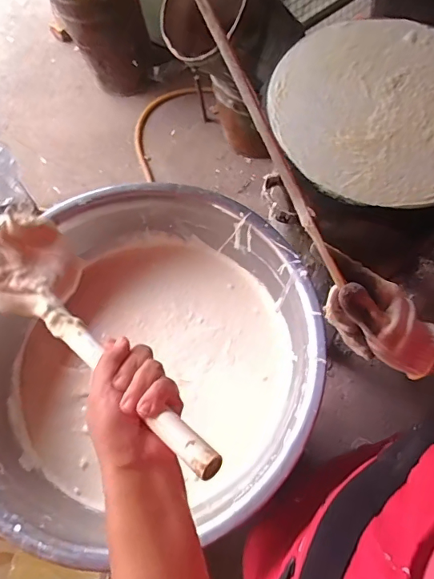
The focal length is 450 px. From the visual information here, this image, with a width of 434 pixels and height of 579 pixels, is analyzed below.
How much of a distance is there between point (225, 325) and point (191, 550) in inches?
19.35

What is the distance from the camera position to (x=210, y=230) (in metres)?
0.835

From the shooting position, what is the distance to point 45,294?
18.69 inches

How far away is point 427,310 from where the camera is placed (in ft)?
4.963

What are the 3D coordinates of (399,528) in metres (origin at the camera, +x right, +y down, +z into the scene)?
(0.109, 0.142, 0.271)

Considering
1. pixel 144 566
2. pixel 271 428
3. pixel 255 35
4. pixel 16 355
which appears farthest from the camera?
pixel 255 35

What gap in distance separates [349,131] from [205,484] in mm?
596

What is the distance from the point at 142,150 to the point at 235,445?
4.471 feet

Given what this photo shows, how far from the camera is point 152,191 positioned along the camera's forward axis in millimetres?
794

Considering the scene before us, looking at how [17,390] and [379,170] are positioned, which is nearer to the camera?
[379,170]

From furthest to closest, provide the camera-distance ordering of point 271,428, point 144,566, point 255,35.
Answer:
point 255,35 > point 271,428 > point 144,566

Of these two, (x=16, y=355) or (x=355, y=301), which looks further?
(x=16, y=355)

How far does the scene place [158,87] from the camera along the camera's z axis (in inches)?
76.85

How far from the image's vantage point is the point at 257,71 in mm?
1314

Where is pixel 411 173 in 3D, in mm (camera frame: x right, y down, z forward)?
(299, -178, 669)

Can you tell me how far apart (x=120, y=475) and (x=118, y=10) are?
5.893 ft

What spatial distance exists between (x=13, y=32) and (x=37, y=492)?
2.426 metres

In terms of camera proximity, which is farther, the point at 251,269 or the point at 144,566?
the point at 251,269

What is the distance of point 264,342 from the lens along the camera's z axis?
2.628 ft

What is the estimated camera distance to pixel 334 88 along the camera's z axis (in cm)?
73.2

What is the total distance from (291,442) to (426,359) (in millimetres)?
248

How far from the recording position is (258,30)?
3.796 ft

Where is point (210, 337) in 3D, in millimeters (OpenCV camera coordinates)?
(-10, 84, 814)
